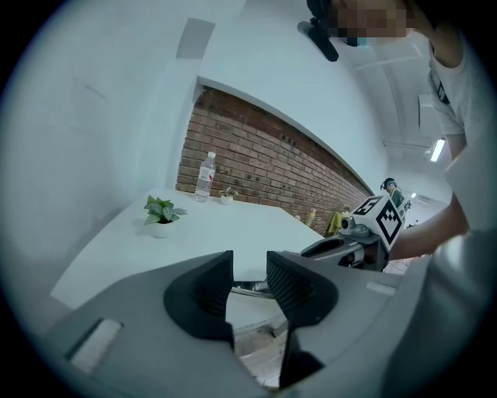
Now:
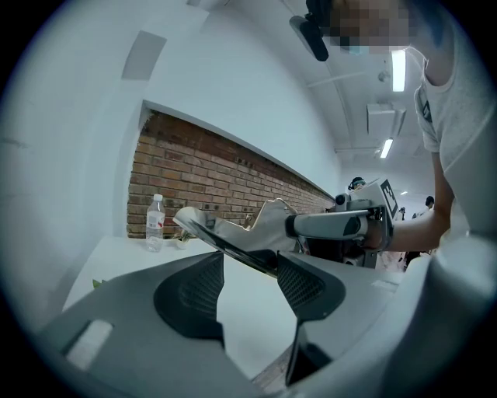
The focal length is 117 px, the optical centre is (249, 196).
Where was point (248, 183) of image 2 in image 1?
[289, 160]
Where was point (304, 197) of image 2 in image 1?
[344, 188]
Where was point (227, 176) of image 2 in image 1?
[270, 150]
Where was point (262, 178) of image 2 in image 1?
[304, 158]
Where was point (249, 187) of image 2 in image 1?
[290, 165]
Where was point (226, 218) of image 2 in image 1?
[264, 191]
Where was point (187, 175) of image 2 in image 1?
[234, 145]
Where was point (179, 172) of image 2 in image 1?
[227, 142]
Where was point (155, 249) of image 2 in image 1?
[201, 201]
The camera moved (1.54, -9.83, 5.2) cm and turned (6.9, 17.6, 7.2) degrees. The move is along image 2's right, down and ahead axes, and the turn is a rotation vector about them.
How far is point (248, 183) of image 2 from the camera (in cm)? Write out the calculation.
In image 1: (289, 160)
Lens distortion: small
With the camera's turn undone = (289, 160) rotated by (-6.9, -17.6, -7.2) degrees = (248, 174)
Disparity in y = 174 - 183 = -9 px, too small to triangulate
Estimated depth ≈ 103.6 cm
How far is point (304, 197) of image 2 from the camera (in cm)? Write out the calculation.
In image 1: (344, 188)
Lens distortion: too large to triangulate
Estimated depth ≈ 188.2 cm
